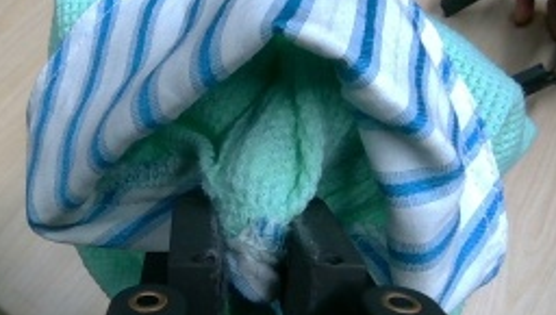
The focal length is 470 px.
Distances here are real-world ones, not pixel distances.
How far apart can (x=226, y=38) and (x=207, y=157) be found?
2.8 cm

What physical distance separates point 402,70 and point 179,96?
0.121 ft

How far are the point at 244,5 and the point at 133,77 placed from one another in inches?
0.98

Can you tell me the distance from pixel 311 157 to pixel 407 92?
0.076ft

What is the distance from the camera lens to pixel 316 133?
0.316 feet

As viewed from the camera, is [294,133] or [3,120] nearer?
[294,133]

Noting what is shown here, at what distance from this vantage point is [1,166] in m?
0.294

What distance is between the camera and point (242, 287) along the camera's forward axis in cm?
9.5

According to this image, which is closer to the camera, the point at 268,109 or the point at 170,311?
the point at 170,311

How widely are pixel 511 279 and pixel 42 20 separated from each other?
0.392 meters

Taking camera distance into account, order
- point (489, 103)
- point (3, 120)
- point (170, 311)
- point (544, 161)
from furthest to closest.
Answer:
1. point (544, 161)
2. point (3, 120)
3. point (489, 103)
4. point (170, 311)

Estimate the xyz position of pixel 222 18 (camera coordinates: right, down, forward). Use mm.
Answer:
(-9, -22, 78)

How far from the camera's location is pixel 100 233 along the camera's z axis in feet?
0.342

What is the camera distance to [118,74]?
89 mm

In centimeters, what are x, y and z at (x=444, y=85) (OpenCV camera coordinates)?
(3.0, -1.3, 9.3)

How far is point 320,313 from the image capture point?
0.258 ft

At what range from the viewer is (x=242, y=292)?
0.313ft

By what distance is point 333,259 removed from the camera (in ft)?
0.266

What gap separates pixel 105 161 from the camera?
3.36 inches

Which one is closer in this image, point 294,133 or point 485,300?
point 294,133

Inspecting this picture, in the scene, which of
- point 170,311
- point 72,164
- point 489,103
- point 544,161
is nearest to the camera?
point 170,311

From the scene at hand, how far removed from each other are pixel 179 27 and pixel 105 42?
17mm

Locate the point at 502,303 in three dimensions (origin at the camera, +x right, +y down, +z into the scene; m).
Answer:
(0.144, 0.095, 0.323)
